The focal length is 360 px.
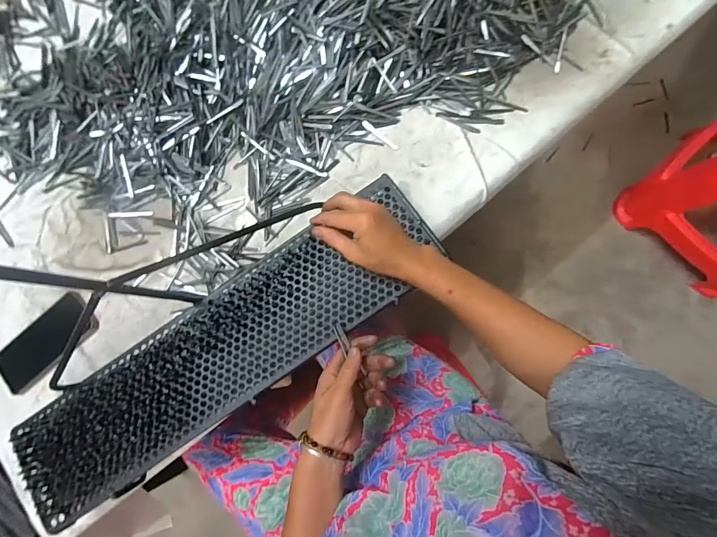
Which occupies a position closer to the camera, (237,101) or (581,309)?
(237,101)

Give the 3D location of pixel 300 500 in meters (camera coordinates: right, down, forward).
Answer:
(-0.060, 0.234, 0.364)

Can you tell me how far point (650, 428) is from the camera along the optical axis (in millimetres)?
242

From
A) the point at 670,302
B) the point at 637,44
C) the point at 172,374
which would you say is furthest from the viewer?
the point at 670,302

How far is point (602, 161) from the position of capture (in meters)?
1.085

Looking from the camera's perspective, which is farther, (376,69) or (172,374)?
(376,69)

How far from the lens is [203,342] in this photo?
0.453 metres

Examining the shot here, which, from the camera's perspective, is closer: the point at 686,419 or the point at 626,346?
the point at 686,419

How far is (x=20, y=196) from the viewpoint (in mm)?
588

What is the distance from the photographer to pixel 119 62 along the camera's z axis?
59.2cm

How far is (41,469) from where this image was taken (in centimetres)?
43.8

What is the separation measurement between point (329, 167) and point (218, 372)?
0.328 m

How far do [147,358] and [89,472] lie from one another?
153 millimetres

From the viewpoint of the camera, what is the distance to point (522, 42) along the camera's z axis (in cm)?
53.3

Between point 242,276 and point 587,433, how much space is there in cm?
39.4

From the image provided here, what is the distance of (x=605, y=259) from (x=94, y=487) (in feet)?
4.175

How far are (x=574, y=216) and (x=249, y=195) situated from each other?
3.196 ft

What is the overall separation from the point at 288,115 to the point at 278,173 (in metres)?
0.090

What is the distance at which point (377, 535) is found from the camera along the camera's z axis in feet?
1.057

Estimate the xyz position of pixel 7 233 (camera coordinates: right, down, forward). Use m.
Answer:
(-0.581, -0.059, 0.577)

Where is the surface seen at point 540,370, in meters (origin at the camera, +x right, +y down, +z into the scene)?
(0.199, 0.111, 0.396)

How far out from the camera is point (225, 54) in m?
0.552

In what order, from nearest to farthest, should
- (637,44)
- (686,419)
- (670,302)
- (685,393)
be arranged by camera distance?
(686,419)
(685,393)
(637,44)
(670,302)
